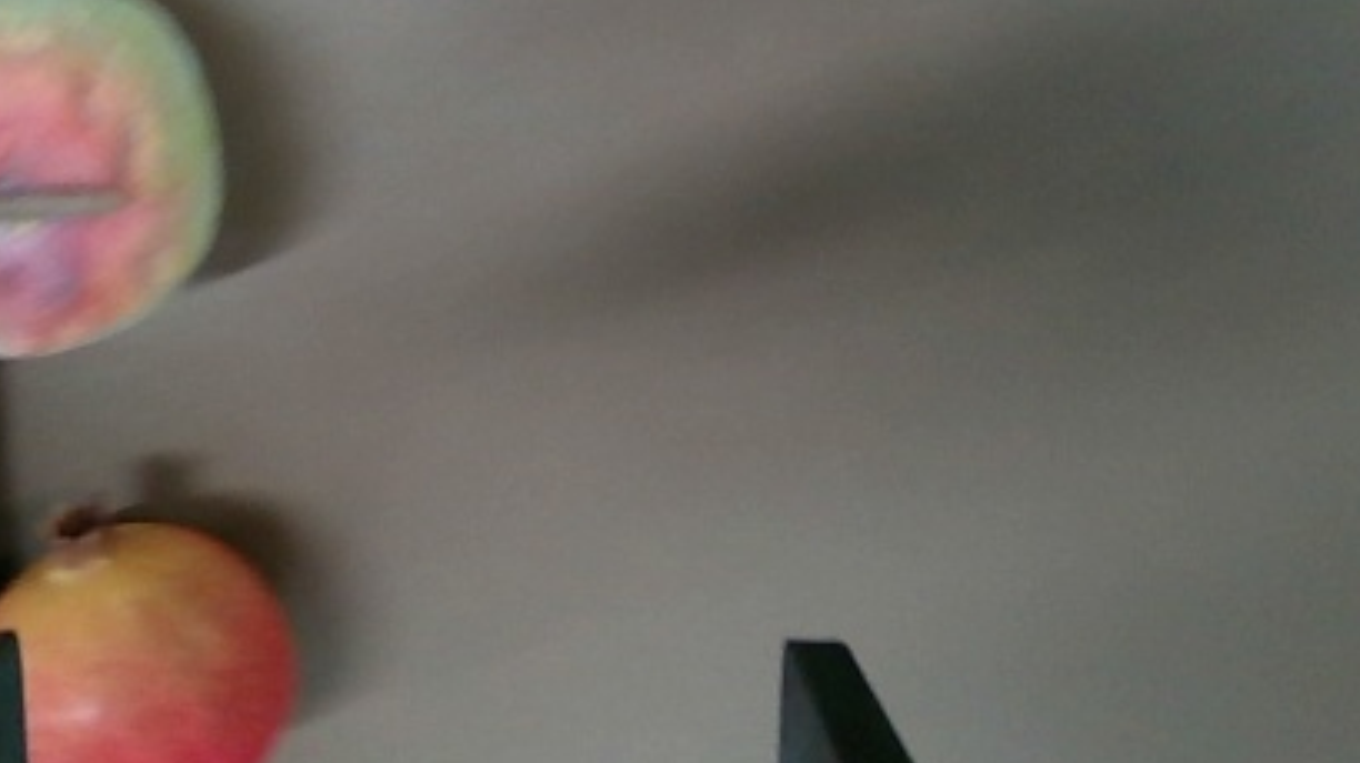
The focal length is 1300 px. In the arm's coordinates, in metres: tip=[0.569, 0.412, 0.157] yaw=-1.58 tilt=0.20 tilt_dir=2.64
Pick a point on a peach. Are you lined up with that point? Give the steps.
Peach: pixel (28, 121)
Spot straight below the gripper: (508, 261)
Gap right in the image ≈ -0.085 m
Gap up in the image ≈ 0.049 m
Image right, in the arm's axes = (cos(yaw), sin(yaw)) = (cos(-1.58), sin(-1.58)) = (-0.009, -1.000)
Image up, in the arm's axes = (-sin(yaw), cos(yaw)) = (1.000, -0.009)
Move = gap right · image right + gap up · image up = -0.085 · (-0.009, -1.000) + 0.049 · (1.000, -0.009) = (0.050, 0.085) m
Goal = tip + move = (0.569, 0.412) + (0.050, 0.085) = (0.619, 0.497) m
Length of the move = √(0.050² + 0.085²) = 0.099 m
Lined up (within 0.02 m)? 0.099 ≥ 0.02, so no
